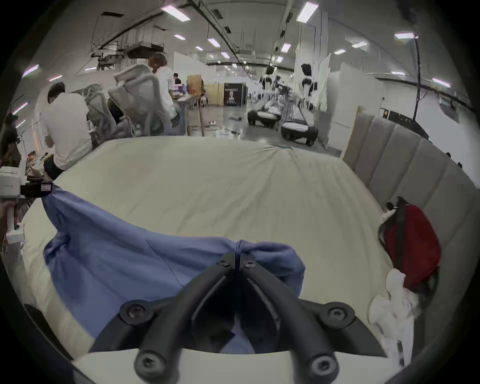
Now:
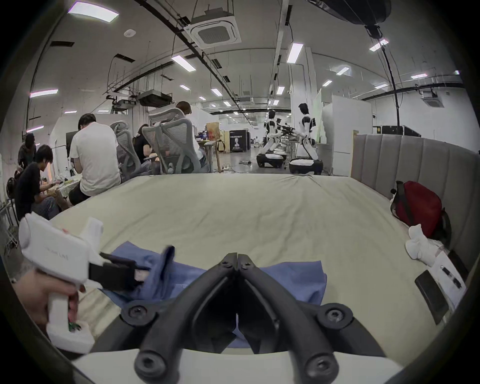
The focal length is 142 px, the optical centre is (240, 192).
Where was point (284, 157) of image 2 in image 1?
[278, 117]
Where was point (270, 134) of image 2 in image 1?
[265, 91]
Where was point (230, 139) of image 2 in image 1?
[225, 92]
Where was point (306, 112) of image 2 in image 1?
[308, 73]
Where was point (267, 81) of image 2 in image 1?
[272, 36]
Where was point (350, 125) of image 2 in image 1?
[356, 98]
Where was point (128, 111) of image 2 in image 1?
[116, 65]
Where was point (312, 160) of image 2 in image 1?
[306, 126]
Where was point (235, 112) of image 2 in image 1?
[234, 64]
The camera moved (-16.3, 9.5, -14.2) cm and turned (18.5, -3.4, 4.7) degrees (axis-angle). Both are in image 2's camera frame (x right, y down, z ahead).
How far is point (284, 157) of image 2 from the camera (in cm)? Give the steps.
In image 1: (278, 117)
Lens distortion: too large to triangulate
Depth ≈ 366.6 cm
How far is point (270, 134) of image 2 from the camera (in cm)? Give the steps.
In image 1: (265, 91)
Lens distortion: too large to triangulate
Depth ≈ 334.3 cm
